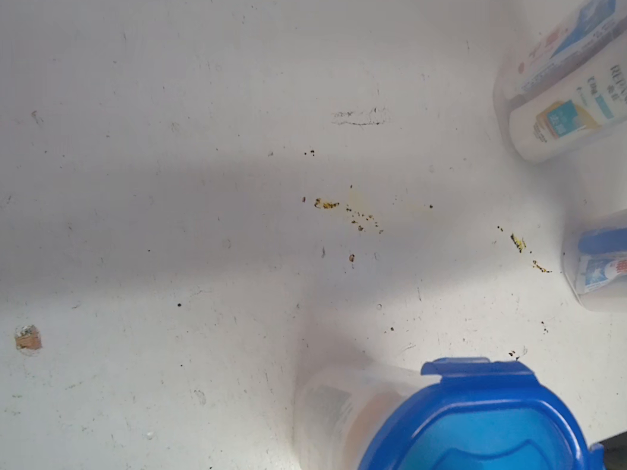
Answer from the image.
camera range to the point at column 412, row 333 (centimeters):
25.5
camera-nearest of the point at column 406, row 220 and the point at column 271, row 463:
point at column 271, row 463
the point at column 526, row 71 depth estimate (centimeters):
26.0
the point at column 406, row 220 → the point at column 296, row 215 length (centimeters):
7.4
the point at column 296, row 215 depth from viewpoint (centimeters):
25.1
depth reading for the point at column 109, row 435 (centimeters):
21.0
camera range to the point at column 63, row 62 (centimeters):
23.8
